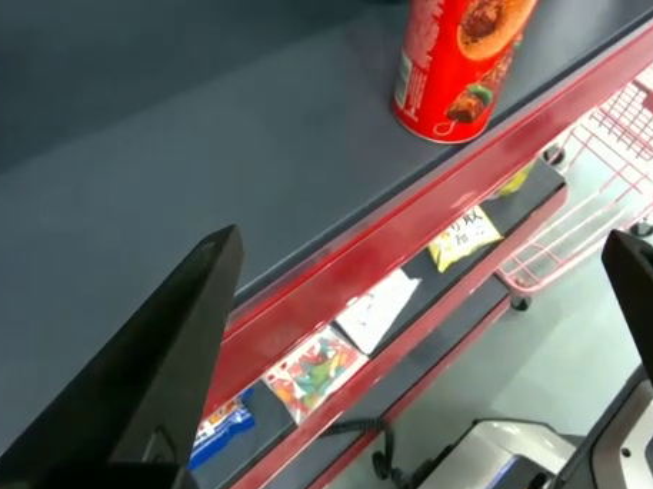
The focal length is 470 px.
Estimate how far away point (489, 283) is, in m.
1.201
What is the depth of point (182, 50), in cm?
31.3
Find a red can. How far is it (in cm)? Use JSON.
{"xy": [463, 37], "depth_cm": 24.3}
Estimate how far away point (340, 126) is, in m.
0.294
